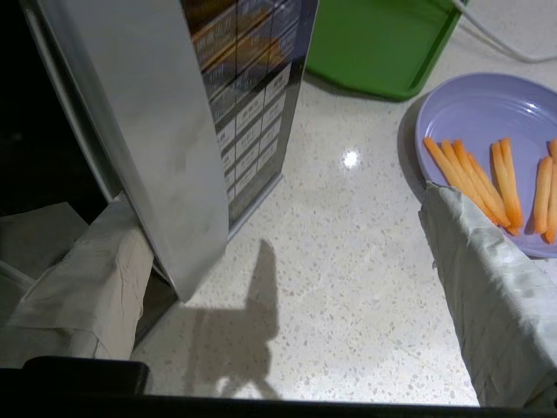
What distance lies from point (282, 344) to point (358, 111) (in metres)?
0.223

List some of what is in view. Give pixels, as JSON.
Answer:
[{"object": "microwave", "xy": [242, 115]}]

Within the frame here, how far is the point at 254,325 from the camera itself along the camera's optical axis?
26.3 centimetres

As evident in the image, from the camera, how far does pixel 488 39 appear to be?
0.444 meters

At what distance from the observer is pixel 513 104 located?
0.385 metres

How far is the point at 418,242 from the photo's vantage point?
0.304 m

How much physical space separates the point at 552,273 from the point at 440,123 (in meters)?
0.162

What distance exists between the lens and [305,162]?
0.326 metres

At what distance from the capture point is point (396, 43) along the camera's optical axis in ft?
1.339

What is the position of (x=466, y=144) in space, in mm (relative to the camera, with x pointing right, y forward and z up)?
(177, 357, 61)

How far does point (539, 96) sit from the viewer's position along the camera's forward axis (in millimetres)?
377

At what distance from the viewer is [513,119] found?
14.92 inches

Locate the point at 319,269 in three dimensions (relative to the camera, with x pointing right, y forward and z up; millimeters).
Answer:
(31, 286, -46)

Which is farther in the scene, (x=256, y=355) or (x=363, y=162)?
(x=363, y=162)

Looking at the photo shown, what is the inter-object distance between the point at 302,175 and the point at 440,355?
0.171 metres

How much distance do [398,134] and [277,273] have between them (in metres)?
0.176

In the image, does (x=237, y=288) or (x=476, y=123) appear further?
(x=476, y=123)
